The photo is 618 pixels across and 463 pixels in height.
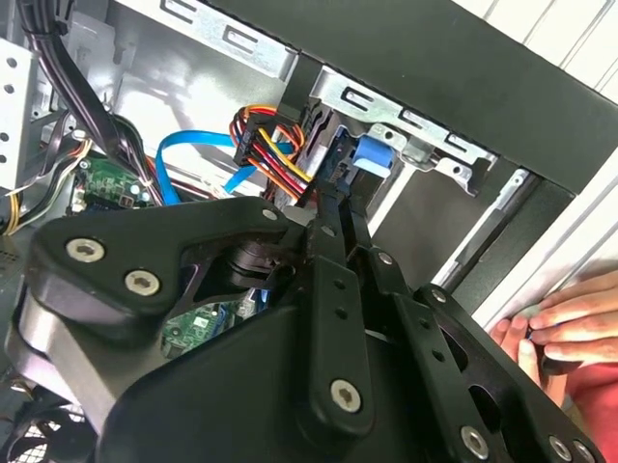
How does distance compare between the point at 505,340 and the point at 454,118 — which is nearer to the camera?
the point at 454,118

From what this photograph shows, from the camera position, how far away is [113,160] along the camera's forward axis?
239 millimetres

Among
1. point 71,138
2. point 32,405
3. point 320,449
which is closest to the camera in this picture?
point 320,449

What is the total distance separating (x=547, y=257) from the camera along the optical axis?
1.294 feet

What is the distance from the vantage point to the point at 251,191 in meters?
0.34

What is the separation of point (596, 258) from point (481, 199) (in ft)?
1.07

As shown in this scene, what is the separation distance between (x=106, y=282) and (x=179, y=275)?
0.044 ft

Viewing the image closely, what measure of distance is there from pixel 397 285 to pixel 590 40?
314 millimetres

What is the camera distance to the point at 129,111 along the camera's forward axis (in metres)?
0.31

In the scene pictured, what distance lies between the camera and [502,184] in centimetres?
16.3

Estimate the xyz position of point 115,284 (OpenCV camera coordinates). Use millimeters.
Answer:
(-33, 9, 66)

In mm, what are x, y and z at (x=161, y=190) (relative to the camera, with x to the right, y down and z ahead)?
(-65, -17, 170)

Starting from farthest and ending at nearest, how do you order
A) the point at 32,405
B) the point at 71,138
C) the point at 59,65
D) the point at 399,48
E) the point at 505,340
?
the point at 505,340 > the point at 32,405 > the point at 71,138 > the point at 59,65 > the point at 399,48

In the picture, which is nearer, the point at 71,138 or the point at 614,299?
the point at 71,138

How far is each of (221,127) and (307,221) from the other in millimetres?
218

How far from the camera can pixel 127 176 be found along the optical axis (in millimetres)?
315

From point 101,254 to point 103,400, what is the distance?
2.5 centimetres

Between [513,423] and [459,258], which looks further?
[459,258]

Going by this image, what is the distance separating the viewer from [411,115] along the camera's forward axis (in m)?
0.15

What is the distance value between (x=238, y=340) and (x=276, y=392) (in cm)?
1.2

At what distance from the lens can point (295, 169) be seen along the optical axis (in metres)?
0.17

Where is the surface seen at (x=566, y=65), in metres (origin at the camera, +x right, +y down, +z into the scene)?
(0.209, -0.133, 0.306)

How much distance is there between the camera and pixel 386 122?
149 millimetres
